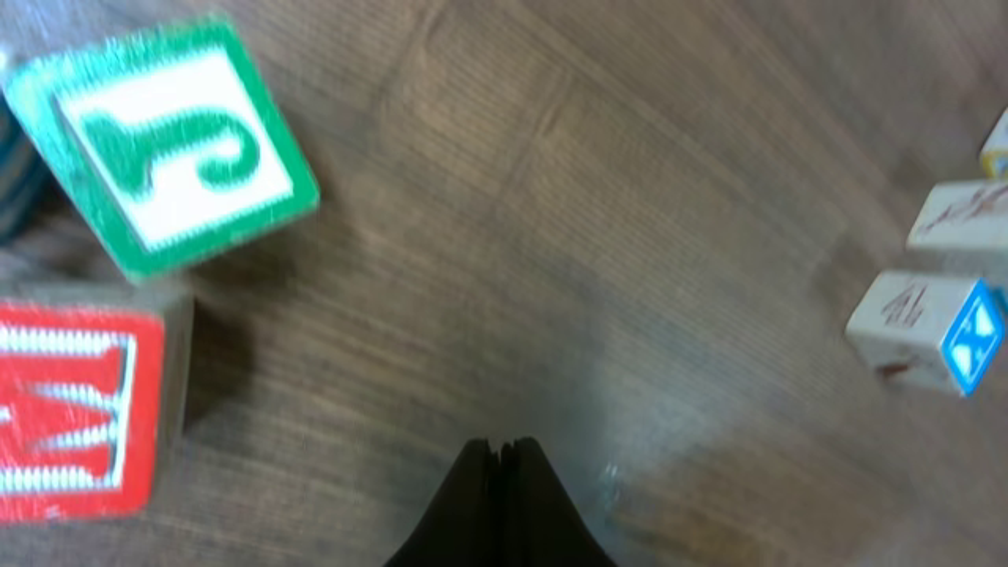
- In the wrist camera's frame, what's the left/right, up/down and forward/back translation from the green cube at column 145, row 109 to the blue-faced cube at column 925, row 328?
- right by 18.8 cm; down by 3.9 cm; forward by 9.6 cm
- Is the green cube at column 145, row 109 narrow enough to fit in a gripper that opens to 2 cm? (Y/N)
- N
